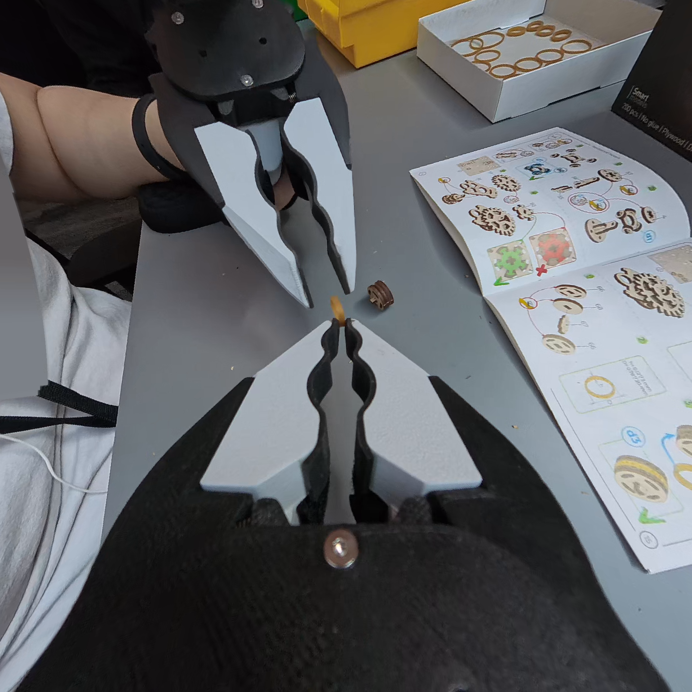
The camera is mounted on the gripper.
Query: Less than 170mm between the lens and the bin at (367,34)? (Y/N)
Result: N
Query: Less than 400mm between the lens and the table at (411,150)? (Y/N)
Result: Y
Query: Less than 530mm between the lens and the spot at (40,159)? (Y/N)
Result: Y
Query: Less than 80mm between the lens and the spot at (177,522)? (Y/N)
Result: Y
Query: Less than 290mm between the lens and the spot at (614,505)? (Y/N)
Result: Y
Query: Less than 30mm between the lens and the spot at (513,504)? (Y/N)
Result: N
